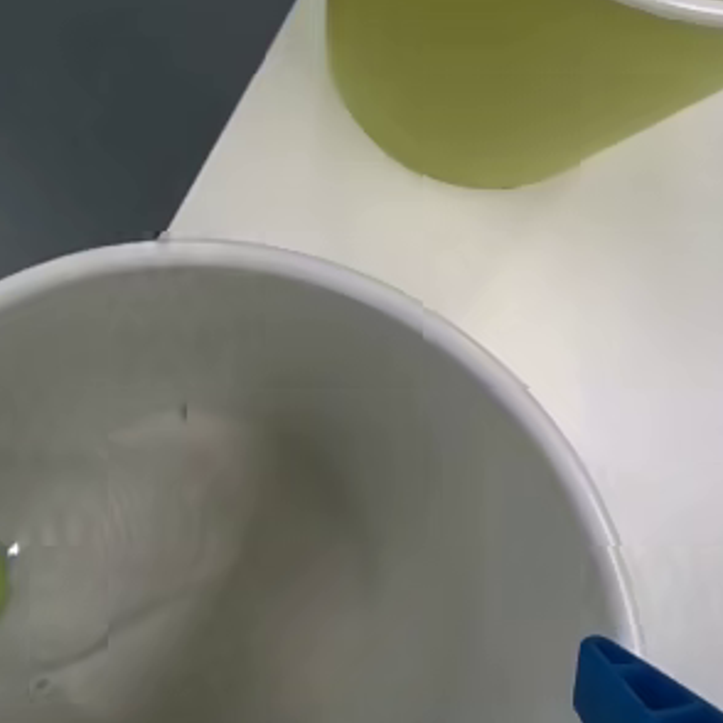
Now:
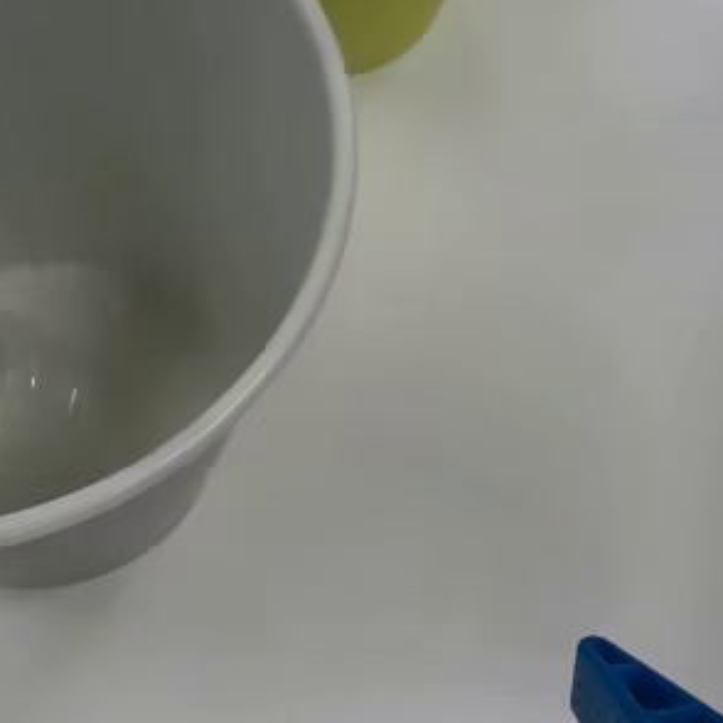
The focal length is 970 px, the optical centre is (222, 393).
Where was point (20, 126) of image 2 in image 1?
[194, 383]
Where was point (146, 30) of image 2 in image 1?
[370, 395]
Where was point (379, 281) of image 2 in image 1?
hidden
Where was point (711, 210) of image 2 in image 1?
out of view
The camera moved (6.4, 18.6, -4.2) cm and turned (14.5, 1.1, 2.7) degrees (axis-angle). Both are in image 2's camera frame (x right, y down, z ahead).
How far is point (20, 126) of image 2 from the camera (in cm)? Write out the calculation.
In image 1: (194, 383)
Lens distortion: small
Corrected for the turn = (194, 383) rotated by (-14.5, -1.1, -2.7) degrees = (180, 635)
Disparity in y = 635 - 126 = 509 px
Pixels from centre = 635 - 393 = 242 px
Depth = (focal length × move down - pixels from centre × move ahead) / disparity = (970 × 18.6 - 242 × (-4.2)) / 509 = (18042 - (-1016.4)) / 509 = 19058.4 / 509 = 37.4 cm
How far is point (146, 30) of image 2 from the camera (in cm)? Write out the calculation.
In image 1: (370, 395)
Lens distortion: small
Corrected for the turn = (370, 395) rotated by (-14.5, -1.1, -2.7) degrees = (361, 639)
Disparity in y = 639 - 30 = 609 px
Pixels from centre = 639 - 393 = 246 px
Depth = (focal length × move down - pixels from centre × move ahead) / disparity = (970 × 18.6 - 246 × (-4.2)) / 609 = (18042 - (-1033.2)) / 609 = 19075.2 / 609 = 31.3 cm
